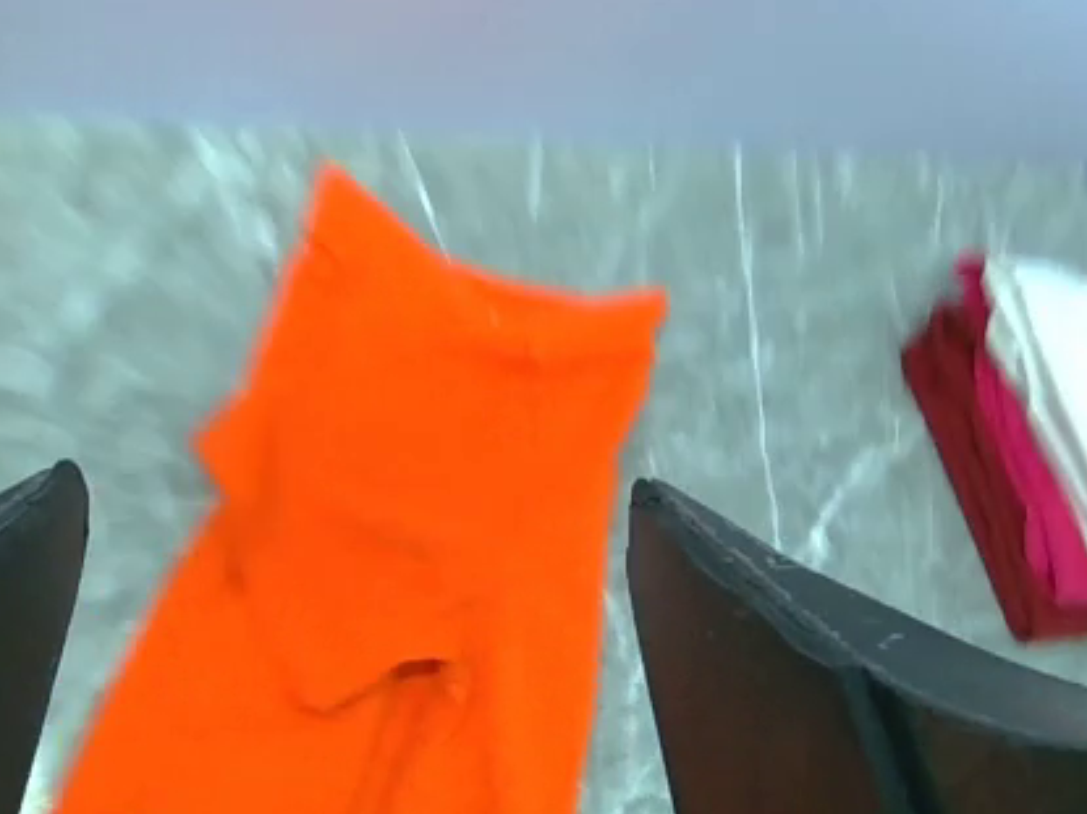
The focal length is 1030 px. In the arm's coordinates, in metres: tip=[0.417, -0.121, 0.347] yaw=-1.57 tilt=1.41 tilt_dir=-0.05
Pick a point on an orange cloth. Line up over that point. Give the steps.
Orange cloth: at (320, 799)
Where the gripper would land: (154, 794)
Gap right in the picture ≈ 0.069 m
Gap up in the picture ≈ 0.002 m
Picture right, in the arm's axes = (cos(yaw), sin(yaw)) = (cos(-1.57), sin(-1.57)) = (0.001, -1.000)
Picture up, in the arm's axes = (-sin(yaw), cos(yaw)) = (1.000, 0.001)
Move = gap right * picture right + gap up * picture up = 0.069 * (0.001, -1.000) + 0.002 * (1.000, 0.001) = (0.002, -0.069) m
Goal = tip + move = (0.417, -0.121) + (0.002, -0.069) = (0.419, -0.190) m
Distance to move = sqrt(0.002^2 + (-0.069)^2) = 0.069 m
Lined up before the move (within 0.02 m)? 0.069 >= 0.02, so no
